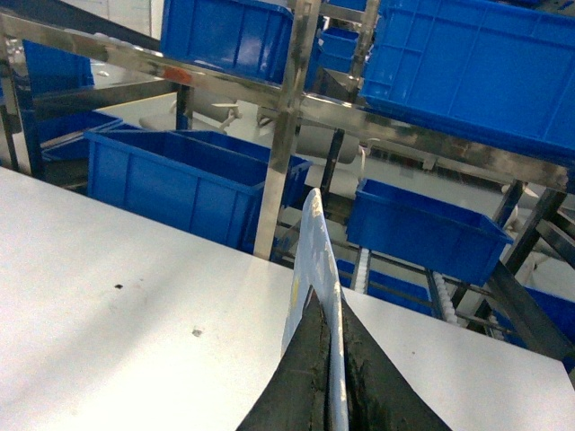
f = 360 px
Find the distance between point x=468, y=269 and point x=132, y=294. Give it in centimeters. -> 91.2 centimeters
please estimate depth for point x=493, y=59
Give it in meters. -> 0.511 meters
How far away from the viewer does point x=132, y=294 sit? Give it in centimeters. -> 60.9 centimeters
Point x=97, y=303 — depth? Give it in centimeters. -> 57.9 centimeters
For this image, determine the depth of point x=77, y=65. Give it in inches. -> 40.2 inches
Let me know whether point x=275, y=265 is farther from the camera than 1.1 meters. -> no
